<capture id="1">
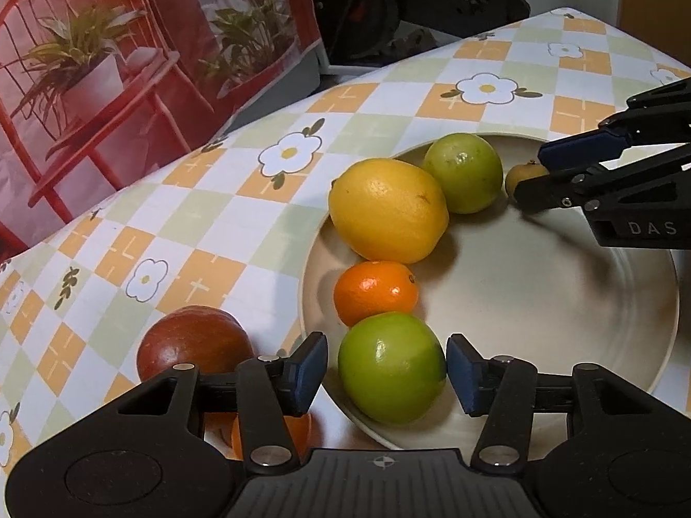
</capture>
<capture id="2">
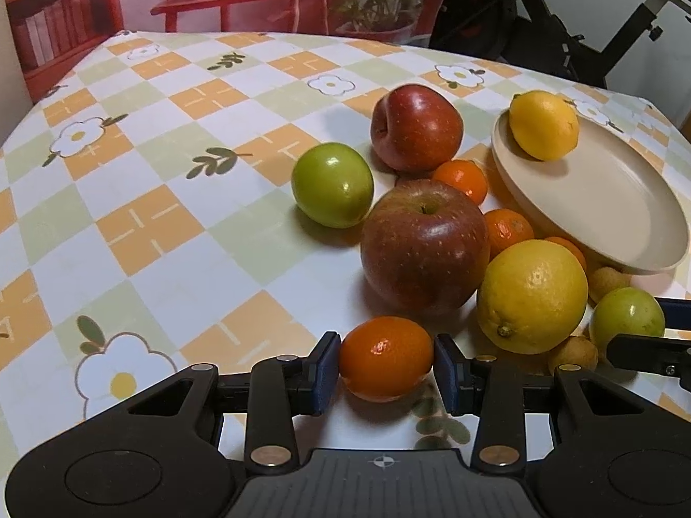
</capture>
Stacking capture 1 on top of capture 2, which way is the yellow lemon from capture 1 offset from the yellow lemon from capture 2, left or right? left
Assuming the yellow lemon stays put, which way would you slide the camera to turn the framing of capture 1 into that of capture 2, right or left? left
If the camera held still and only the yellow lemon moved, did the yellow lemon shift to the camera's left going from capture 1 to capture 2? no
